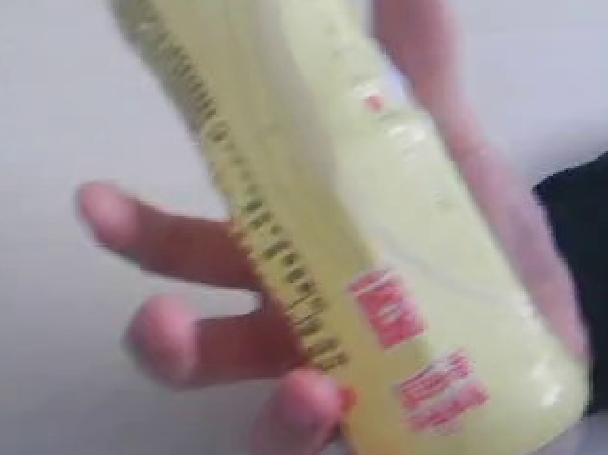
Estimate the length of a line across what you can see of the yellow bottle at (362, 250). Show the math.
Physical span ≈ 4.1 cm
Edge pixels: (276, 301), (468, 189)
Apparent span = sqrt((468 - 276)^2 + (301 - 189)^2) = 222 px
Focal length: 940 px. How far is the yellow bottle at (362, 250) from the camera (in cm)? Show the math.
Depth = focal length * physical span / apparent span = 940 * 4.1 / 222 = 17.4 cm
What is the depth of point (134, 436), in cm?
34.5
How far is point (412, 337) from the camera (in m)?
0.17
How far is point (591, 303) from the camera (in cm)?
30.7
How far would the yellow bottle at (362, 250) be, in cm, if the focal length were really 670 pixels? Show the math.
Depth = focal length * physical span / apparent span = 670 * 4.1 / 222 = 12.4 cm
